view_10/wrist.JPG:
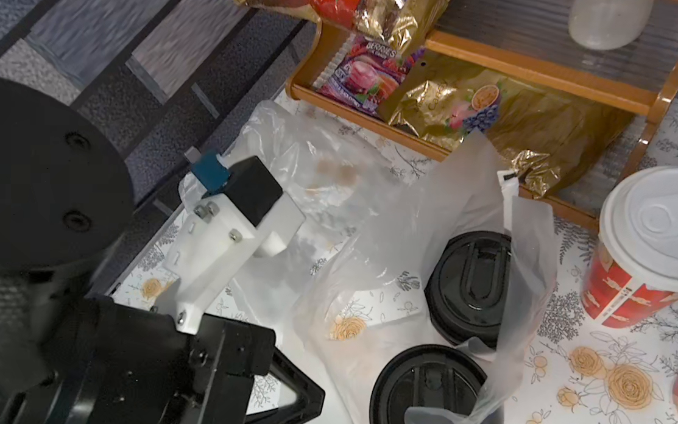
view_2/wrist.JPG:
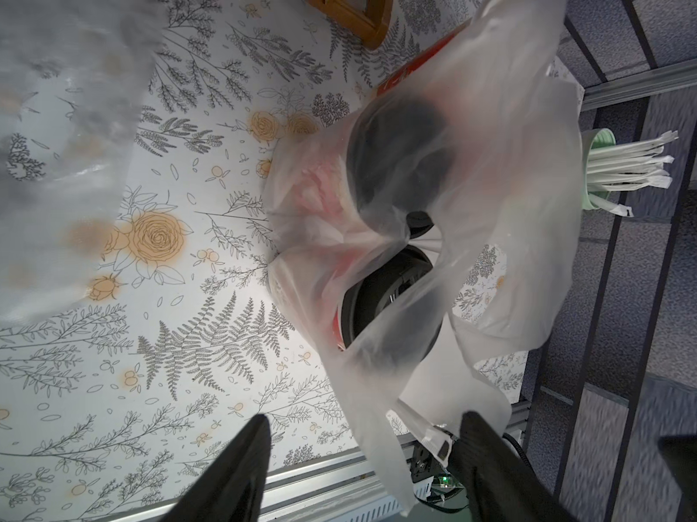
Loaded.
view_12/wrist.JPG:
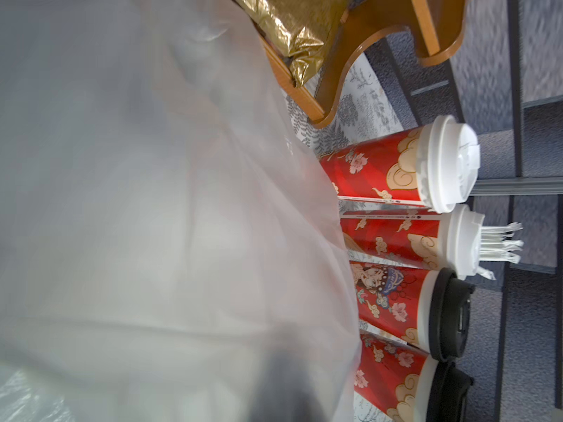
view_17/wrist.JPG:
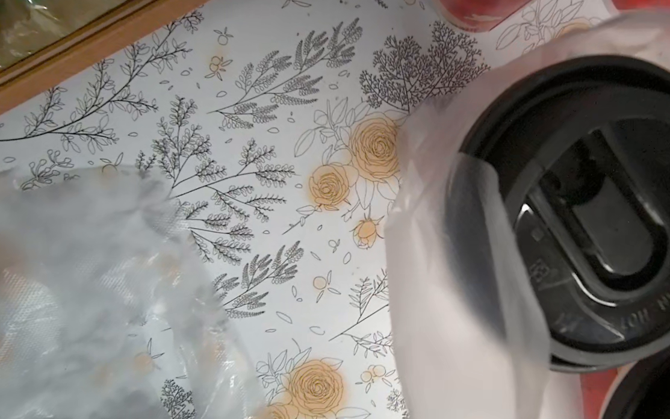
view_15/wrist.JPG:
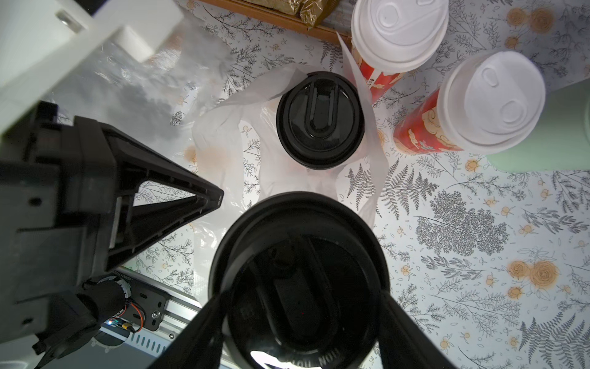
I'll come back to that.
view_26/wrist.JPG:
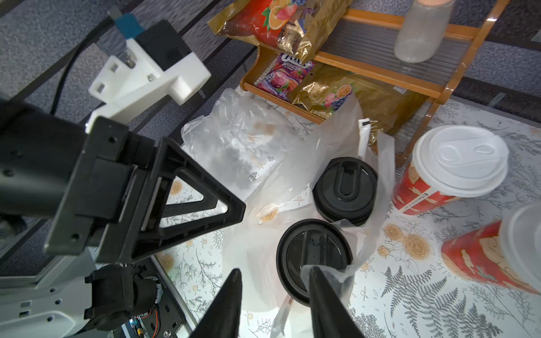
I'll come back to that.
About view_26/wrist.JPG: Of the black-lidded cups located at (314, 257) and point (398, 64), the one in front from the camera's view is the black-lidded cups located at (314, 257).
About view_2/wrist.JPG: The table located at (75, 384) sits 10in from the camera.
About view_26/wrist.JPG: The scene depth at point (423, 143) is 10in.
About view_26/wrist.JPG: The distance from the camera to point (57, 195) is 4in.
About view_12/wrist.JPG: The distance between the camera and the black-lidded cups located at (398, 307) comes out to 10in.
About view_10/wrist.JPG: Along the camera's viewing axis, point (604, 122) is 18in out.
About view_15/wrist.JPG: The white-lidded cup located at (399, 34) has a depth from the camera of 8in.
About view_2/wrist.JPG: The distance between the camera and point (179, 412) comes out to 12in.
